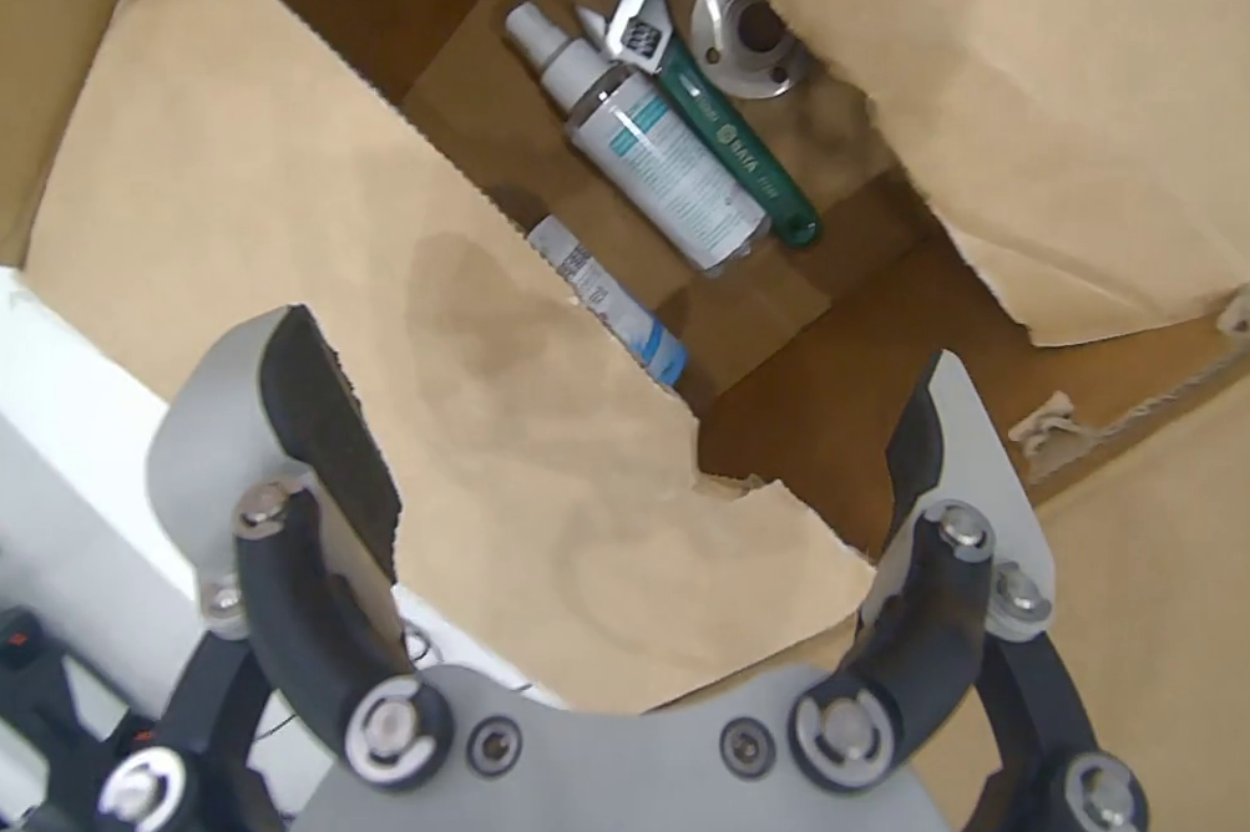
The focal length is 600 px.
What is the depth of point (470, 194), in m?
0.13
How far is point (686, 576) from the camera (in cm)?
16.6
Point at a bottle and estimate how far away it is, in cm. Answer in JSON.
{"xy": [625, 127], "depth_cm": 25.1}
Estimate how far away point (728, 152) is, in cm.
25.8
